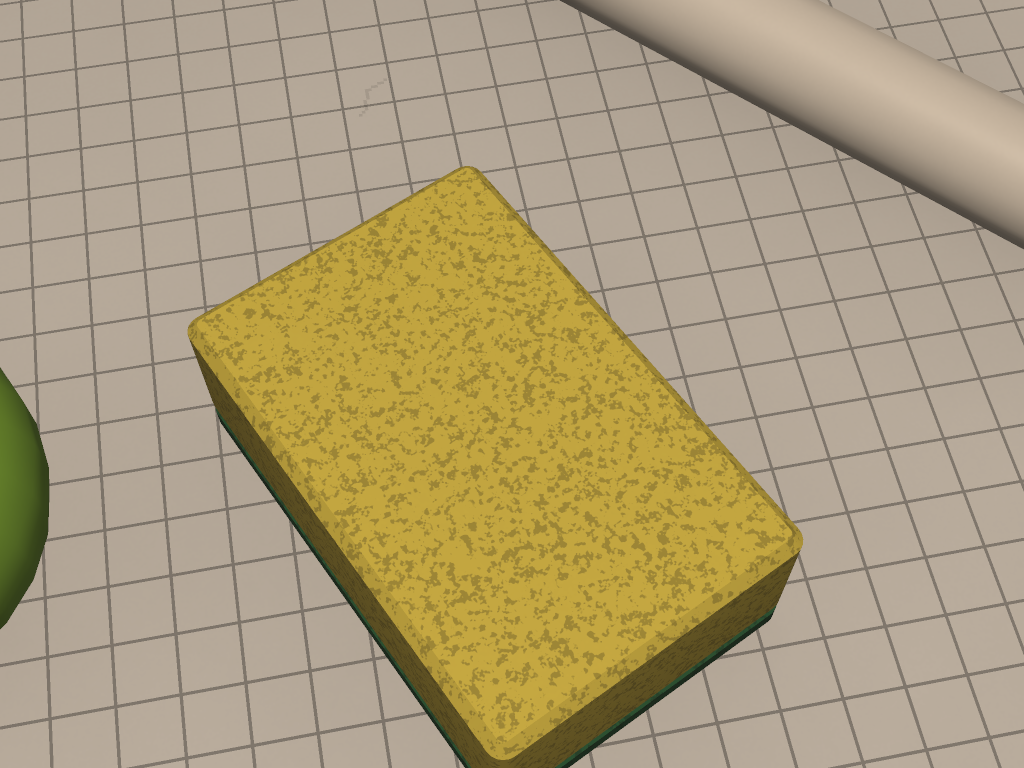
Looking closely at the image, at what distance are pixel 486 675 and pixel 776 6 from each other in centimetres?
15.3

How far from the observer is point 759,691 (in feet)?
0.84

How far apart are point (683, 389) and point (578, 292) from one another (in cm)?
4.0

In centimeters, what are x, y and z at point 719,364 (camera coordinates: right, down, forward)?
(4.0, -0.4, 28.7)

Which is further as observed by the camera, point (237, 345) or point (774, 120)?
point (774, 120)

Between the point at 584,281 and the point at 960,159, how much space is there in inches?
3.01

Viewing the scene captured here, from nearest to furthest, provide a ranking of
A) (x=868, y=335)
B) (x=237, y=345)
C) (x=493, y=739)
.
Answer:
(x=493, y=739) → (x=237, y=345) → (x=868, y=335)

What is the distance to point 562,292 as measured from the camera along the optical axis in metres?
0.26

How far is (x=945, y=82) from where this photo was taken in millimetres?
289

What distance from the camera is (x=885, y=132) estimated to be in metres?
0.29

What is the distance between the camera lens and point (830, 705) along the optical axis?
25.4cm

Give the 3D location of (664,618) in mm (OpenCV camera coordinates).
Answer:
(23, 36, 226)

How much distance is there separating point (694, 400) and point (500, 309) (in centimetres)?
5.0

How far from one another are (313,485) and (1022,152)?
0.15 metres

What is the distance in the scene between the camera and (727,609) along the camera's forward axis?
0.23 metres

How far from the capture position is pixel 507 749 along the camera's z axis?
0.711 ft

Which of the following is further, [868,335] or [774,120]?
[774,120]

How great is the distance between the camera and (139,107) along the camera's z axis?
12.54 inches

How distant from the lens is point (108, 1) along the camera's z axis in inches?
13.13

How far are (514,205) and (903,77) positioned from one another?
0.266 ft

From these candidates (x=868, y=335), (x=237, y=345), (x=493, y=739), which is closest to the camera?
(x=493, y=739)

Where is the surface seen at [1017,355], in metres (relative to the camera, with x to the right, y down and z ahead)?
(0.098, -0.006, 0.288)

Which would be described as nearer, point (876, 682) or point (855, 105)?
point (876, 682)
